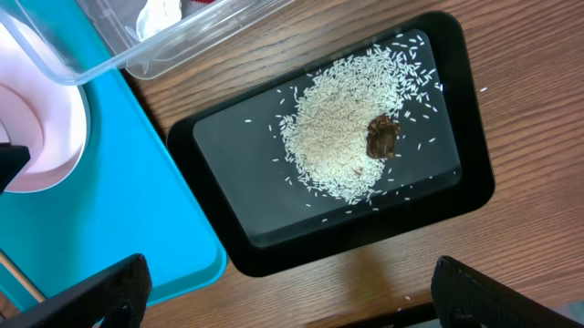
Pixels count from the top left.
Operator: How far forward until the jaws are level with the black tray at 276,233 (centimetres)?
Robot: About 21 centimetres
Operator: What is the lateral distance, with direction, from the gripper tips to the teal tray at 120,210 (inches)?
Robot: Left 8 inches
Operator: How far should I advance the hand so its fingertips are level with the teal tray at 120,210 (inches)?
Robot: About 9 inches
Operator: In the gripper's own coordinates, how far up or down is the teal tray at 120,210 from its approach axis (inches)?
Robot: Down 5 inches
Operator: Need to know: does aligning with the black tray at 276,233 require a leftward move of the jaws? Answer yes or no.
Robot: Yes
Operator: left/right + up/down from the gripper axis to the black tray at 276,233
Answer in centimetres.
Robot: Left 2 centimetres and down 15 centimetres
